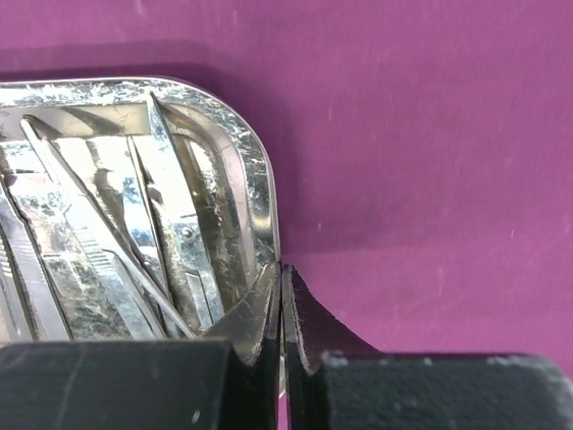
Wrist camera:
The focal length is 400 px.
How far into the scene is point <197, 151>, counting from the camera? Roughly is fine. Don't use digits.
thirteen centimetres
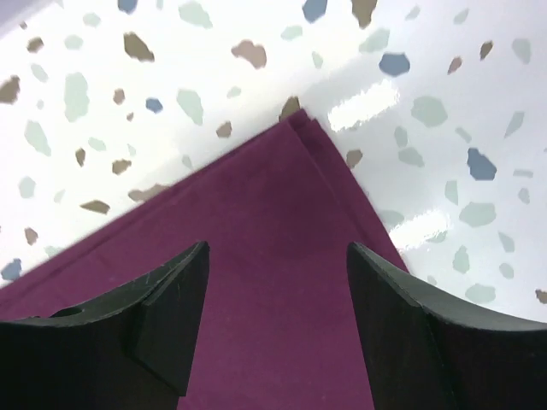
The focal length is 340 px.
How far into the scene is point <77, 207>, counting from the camera? Roughly is fine. Don't use digits.
twenty-one centimetres
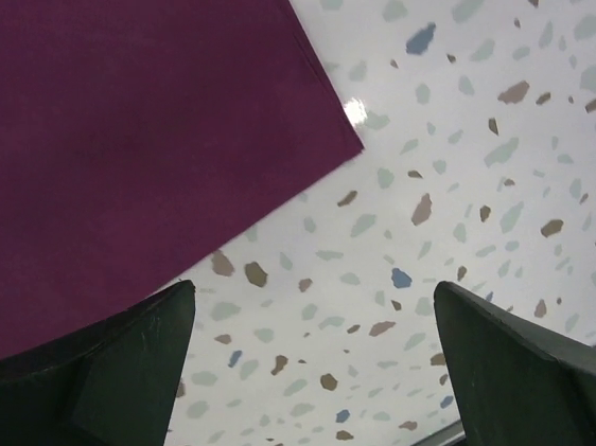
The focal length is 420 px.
How far into the scene is point <98, 86>, counting from the camera? Roughly is fine. Don't use digits.
twenty centimetres
